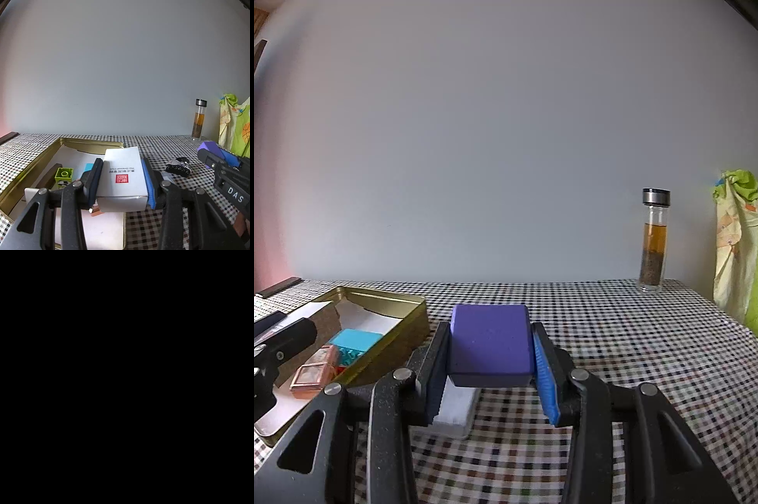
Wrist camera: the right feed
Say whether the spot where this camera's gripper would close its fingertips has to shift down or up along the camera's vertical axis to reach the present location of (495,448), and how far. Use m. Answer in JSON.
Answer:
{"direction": "down", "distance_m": 0.110}

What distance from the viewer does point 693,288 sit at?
0.496 metres

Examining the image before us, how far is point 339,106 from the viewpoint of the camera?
448 mm

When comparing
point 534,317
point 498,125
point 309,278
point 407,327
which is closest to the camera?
point 407,327

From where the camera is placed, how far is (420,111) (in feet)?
1.481

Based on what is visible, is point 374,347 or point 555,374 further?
point 374,347

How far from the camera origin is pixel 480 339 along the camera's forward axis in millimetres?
101

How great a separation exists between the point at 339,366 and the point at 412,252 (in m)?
0.367

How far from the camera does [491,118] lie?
0.451 m

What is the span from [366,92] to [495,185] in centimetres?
44.1

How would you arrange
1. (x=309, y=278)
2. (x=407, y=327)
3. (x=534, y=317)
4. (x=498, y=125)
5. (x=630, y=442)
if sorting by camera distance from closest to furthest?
(x=630, y=442) < (x=407, y=327) < (x=534, y=317) < (x=498, y=125) < (x=309, y=278)

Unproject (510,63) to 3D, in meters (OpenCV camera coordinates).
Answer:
(0.018, -0.429, 0.416)

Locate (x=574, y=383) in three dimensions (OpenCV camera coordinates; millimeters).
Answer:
(24, 44, 69)

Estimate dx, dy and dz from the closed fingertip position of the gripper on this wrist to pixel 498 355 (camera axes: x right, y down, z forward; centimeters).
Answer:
(0.5, 0.0, -3.1)

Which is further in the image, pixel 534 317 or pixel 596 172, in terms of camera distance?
pixel 596 172

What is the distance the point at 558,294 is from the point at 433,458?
36.8cm

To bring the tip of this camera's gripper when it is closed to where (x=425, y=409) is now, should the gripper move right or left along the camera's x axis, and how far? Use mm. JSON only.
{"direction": "left", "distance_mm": 17}

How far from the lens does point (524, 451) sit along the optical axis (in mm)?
138

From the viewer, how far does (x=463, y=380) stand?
0.308 ft

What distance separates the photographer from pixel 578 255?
1.654ft

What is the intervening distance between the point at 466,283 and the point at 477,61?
52.2cm

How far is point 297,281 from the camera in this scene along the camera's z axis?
50.1 cm

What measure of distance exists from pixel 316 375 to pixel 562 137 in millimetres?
552

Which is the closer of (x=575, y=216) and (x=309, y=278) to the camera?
(x=575, y=216)

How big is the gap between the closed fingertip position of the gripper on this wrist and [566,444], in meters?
0.125

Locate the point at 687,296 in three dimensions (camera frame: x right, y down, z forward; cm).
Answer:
(39.7, 8.7, 40.1)

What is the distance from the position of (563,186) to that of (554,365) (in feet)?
1.461
